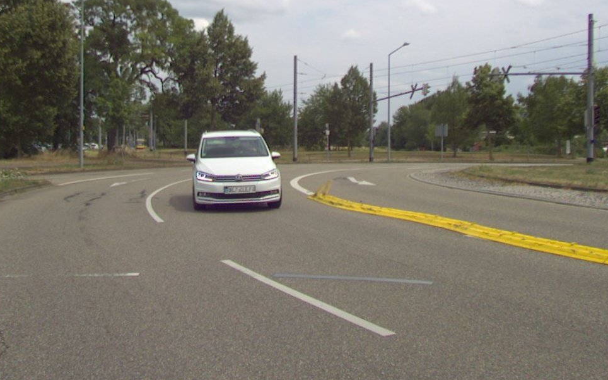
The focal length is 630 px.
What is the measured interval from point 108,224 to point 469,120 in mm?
54552

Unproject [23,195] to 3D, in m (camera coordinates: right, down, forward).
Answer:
(-8.82, 0.21, 18.96)

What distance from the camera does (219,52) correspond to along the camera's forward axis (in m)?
45.9

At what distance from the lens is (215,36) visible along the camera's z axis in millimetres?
46220

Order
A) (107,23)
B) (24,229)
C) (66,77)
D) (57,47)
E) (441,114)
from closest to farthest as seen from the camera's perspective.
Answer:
(24,229) → (57,47) → (66,77) → (107,23) → (441,114)

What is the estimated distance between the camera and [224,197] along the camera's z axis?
12.9 metres

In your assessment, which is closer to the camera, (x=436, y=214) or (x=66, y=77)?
(x=436, y=214)

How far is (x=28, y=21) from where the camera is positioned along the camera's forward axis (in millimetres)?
28180

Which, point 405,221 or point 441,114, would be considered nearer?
point 405,221

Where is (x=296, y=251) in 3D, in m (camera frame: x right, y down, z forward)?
(-0.13, 0.82, 8.88)

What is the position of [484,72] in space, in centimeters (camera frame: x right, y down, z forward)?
(1740, -1122, 6356)

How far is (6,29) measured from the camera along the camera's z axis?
2638 centimetres

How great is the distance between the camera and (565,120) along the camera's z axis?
65.2m

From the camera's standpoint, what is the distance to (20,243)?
9.54 metres

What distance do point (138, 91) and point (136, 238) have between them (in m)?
38.2

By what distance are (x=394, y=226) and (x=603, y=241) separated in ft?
10.2

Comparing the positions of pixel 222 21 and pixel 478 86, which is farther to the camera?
pixel 478 86

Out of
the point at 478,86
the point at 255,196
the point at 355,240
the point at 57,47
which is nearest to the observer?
the point at 355,240

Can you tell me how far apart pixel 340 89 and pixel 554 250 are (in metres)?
60.8

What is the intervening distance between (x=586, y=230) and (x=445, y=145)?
209ft

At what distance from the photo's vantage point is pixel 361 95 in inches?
2637

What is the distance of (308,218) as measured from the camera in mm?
12820

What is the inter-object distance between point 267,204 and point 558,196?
25.4 ft
